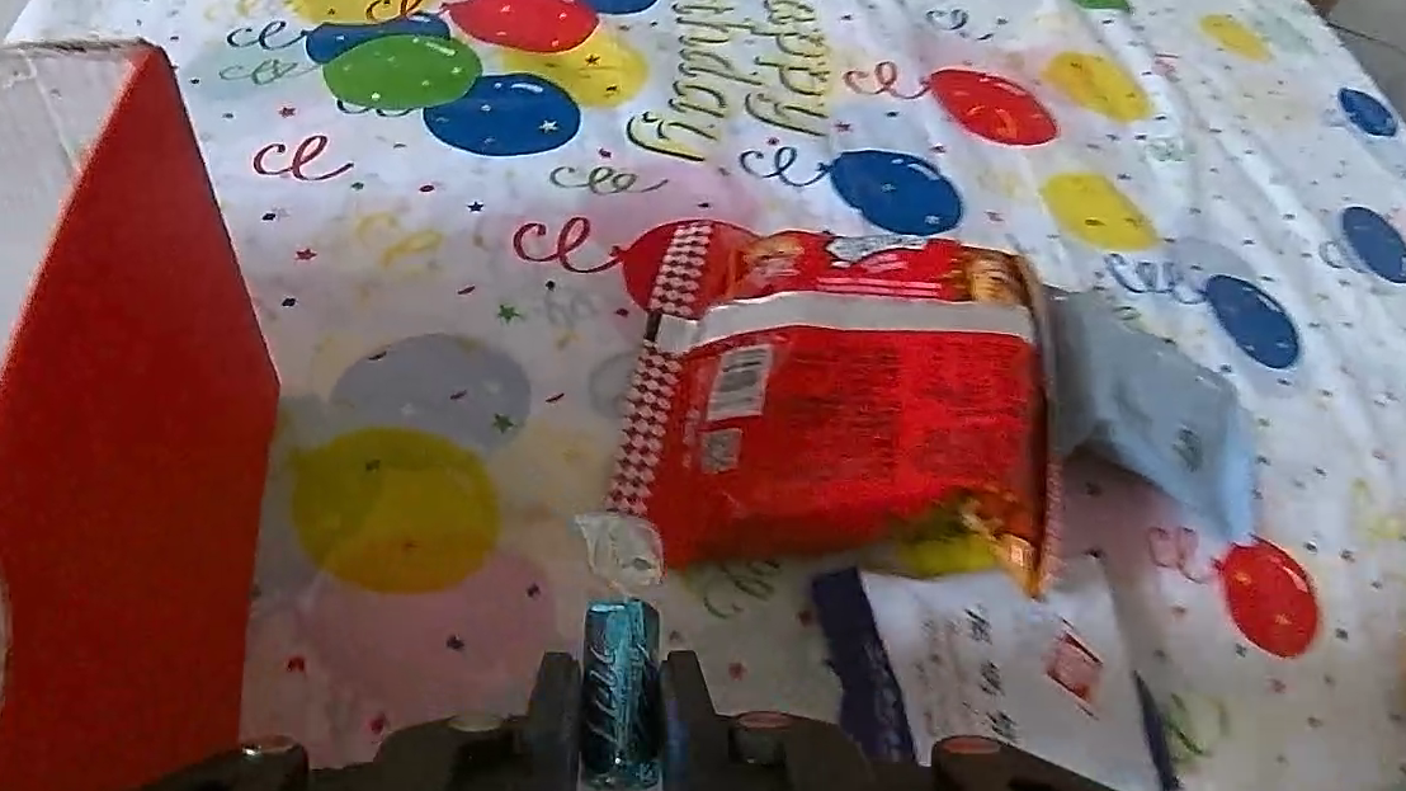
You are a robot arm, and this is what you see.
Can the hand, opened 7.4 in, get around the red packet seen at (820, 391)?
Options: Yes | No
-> Yes
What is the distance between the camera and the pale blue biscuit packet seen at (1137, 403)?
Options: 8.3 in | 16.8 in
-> 8.3 in
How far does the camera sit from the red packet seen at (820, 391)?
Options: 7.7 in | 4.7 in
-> 7.7 in
